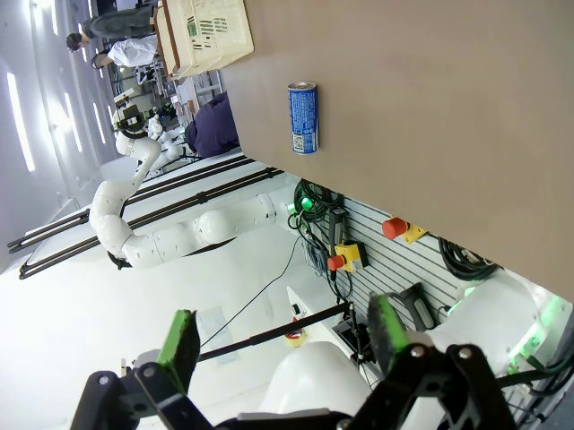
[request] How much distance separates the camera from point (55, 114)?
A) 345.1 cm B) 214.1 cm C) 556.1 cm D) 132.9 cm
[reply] A)
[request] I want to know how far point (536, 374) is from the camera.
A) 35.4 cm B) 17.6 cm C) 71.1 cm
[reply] A)
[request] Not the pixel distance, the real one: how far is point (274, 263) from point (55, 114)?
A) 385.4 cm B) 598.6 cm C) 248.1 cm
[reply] A)
